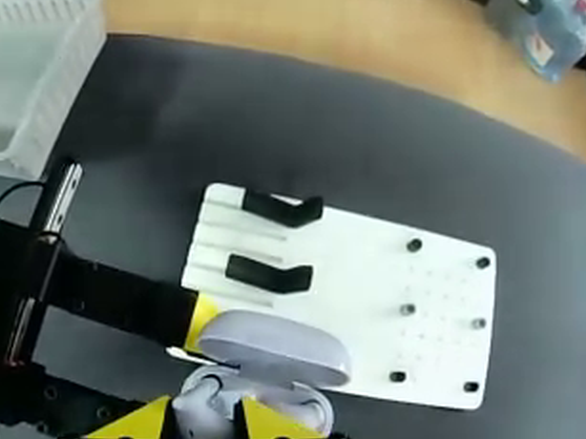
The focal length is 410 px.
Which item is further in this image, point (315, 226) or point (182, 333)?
point (315, 226)

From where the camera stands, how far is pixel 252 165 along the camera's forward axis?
0.39 metres

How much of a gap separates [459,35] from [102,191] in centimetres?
181.4

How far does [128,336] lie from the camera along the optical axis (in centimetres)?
31.3

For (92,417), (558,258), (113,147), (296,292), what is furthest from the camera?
(558,258)

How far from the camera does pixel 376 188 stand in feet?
1.31

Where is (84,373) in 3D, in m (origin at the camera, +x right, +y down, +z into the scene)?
(-0.175, 0.132, 0.295)

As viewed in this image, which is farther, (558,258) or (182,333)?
(558,258)

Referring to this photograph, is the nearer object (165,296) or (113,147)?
(165,296)

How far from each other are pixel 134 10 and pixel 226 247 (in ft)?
5.01

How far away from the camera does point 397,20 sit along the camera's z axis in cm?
159.8

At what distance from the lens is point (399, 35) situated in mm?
1559

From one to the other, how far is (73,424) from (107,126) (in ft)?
1.13

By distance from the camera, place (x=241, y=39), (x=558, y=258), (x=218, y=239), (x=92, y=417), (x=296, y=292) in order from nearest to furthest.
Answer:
(x=92, y=417) < (x=296, y=292) < (x=218, y=239) < (x=558, y=258) < (x=241, y=39)

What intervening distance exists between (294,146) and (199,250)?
0.475ft

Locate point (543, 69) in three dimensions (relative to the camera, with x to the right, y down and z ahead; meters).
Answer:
(1.260, -0.749, 1.617)

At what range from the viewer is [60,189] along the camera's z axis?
0.13 metres

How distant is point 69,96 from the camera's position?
377 mm

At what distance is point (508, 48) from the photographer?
1.69m

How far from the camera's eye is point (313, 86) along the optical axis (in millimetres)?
437

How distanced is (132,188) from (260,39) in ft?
4.13

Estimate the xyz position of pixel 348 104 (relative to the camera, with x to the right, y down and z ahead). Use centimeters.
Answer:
(6.4, -12.7, 43.4)

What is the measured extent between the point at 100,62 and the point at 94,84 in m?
0.04
